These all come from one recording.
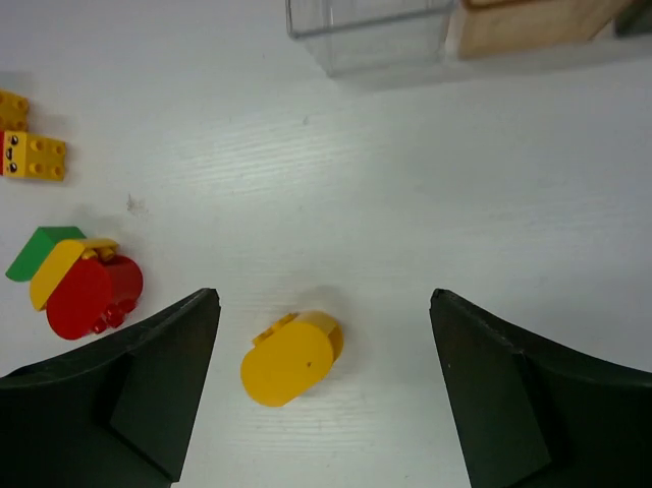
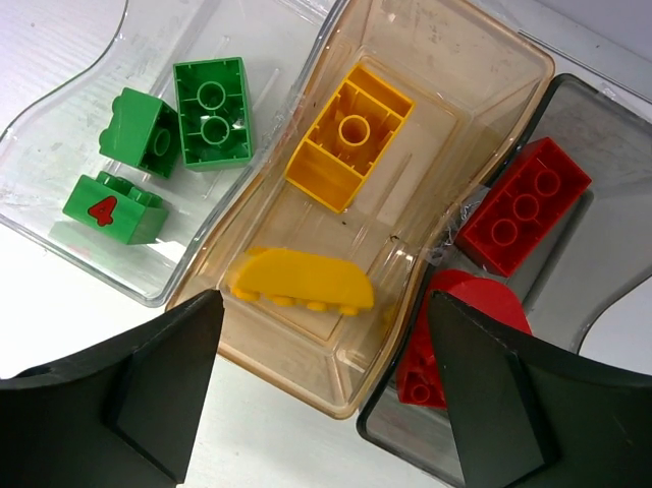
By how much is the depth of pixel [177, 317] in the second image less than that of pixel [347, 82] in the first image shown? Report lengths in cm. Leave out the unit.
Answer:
13.8
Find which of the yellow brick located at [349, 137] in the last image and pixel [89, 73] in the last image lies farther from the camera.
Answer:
pixel [89, 73] in the last image
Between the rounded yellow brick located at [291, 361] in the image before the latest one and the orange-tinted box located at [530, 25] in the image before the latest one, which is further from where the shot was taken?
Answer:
rounded yellow brick
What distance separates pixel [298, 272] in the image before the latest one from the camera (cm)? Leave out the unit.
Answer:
26.3
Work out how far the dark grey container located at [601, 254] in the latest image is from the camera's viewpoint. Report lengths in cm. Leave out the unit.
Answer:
22.1
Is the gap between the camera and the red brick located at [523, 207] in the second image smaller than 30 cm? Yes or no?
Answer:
Yes
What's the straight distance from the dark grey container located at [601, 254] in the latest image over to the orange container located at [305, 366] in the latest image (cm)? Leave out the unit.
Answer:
17.5
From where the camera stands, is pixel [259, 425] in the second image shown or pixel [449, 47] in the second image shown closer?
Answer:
pixel [449, 47] in the second image shown
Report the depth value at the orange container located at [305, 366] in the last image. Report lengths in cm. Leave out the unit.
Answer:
17.2
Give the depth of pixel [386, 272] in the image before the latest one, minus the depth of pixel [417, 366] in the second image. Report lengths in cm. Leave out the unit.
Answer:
6.1
